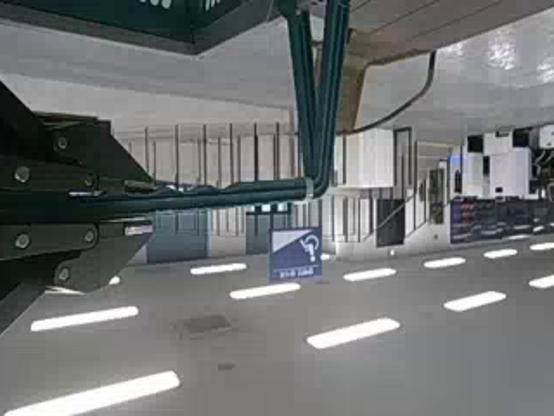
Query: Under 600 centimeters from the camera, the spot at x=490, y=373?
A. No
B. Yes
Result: B
